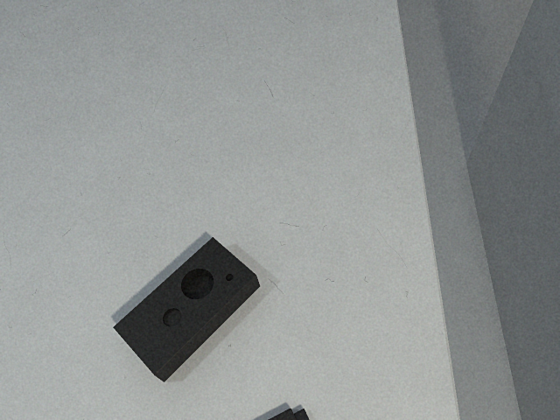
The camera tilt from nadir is 32°.
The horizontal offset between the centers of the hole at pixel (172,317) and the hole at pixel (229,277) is 45 mm.
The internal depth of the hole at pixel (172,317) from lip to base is 4 mm.
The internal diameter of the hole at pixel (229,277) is 5 mm.
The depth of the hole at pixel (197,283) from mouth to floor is 13 mm.
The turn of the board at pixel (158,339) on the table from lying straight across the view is 46°.
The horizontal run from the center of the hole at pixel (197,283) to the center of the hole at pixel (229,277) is 22 mm.
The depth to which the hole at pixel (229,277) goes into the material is 4 mm.
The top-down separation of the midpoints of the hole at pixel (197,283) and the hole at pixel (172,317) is 27 mm.
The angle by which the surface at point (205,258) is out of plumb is 90°.
